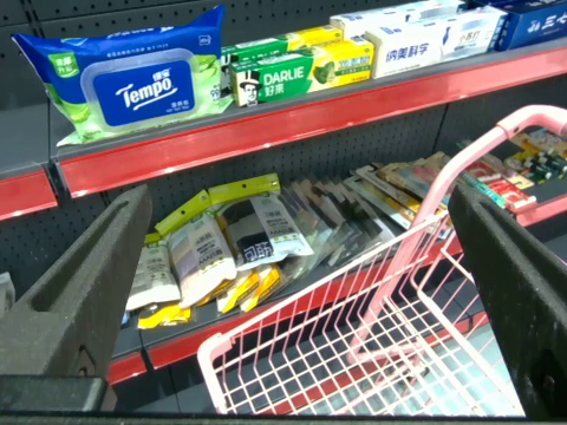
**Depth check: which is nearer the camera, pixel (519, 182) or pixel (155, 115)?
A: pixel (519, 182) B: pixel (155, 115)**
B

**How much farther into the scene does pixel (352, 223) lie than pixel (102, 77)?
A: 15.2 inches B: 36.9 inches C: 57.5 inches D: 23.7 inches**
D

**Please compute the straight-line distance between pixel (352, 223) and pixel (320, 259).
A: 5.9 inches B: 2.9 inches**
A

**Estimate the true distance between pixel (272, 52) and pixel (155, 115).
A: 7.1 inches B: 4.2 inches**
A

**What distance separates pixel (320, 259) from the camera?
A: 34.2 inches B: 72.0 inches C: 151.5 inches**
A

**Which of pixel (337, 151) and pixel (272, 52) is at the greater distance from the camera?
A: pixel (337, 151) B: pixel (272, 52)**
A

